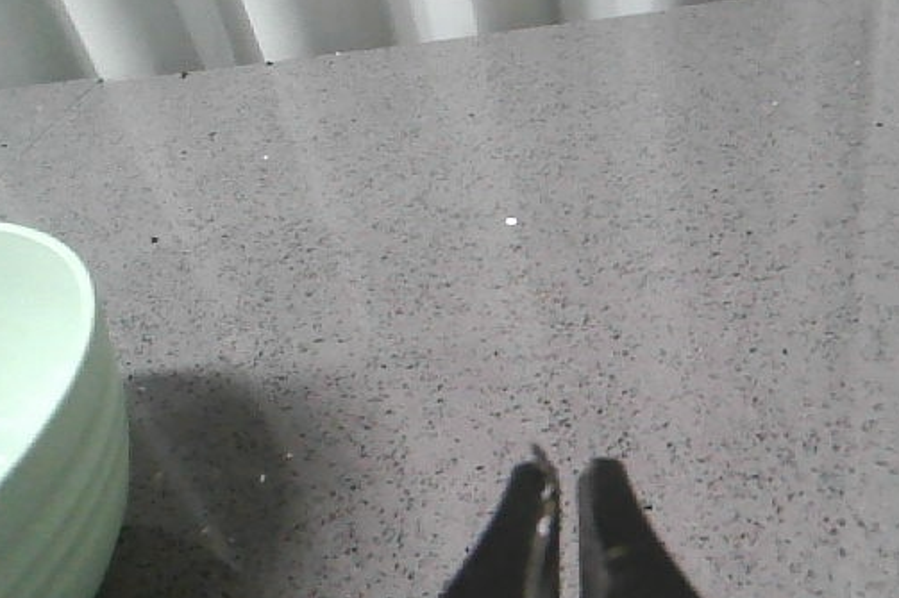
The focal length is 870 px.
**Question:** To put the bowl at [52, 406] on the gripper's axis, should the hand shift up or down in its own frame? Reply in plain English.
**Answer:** Move the gripper down.

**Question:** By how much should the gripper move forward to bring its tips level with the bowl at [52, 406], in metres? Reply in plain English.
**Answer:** About 0.082 m, forward only.

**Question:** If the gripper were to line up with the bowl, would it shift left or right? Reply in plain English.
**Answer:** Left, judging by the image.

